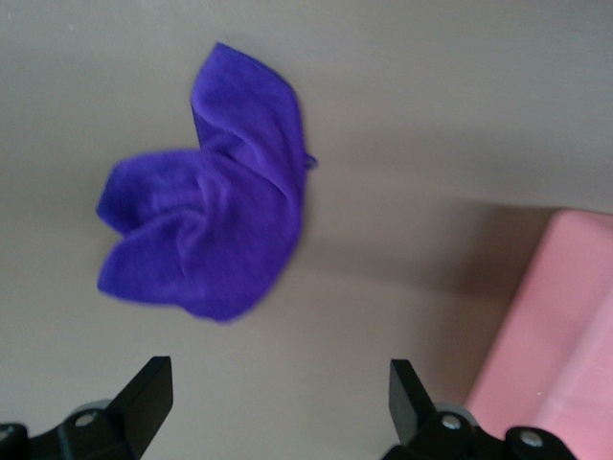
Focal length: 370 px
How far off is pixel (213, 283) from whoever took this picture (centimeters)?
33.4 centimeters
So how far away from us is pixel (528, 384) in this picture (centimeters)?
29.6 centimeters
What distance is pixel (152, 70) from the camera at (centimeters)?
28.7 centimeters
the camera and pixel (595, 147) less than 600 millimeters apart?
Yes
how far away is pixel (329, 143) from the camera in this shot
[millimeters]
300 millimeters
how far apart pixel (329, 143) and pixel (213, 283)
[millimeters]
160 millimeters
